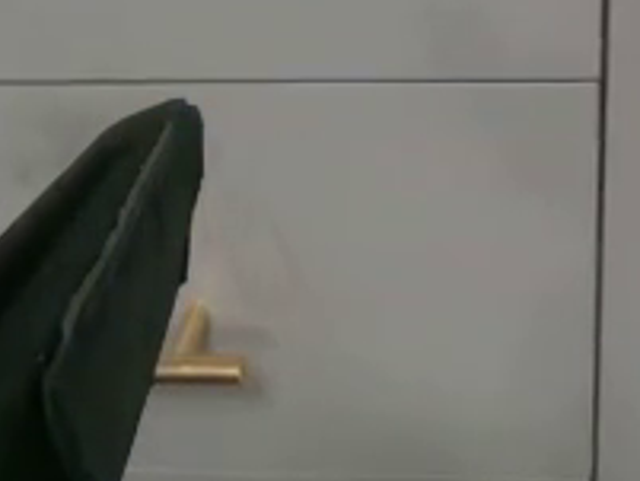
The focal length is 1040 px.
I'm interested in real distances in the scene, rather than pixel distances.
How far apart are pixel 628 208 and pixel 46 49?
0.651ft

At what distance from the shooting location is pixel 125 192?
0.354 feet

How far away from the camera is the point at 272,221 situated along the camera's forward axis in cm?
38.5

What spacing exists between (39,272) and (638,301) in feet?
1.078

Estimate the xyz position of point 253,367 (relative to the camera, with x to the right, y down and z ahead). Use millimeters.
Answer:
(-26, 52, 453)

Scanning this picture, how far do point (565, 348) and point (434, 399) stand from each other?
0.216ft

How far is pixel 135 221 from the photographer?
107 mm

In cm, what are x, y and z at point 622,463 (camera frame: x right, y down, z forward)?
(14.1, 10.5, 47.9)

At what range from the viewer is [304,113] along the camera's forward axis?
1.127ft

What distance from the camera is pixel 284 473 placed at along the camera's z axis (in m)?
0.514

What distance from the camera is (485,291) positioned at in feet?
1.306

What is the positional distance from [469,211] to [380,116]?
0.052 m

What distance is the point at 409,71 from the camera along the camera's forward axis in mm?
324

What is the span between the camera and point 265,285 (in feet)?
1.351

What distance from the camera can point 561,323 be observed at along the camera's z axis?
40.6 cm

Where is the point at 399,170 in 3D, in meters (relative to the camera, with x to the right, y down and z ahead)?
(0.028, -0.024, 0.357)
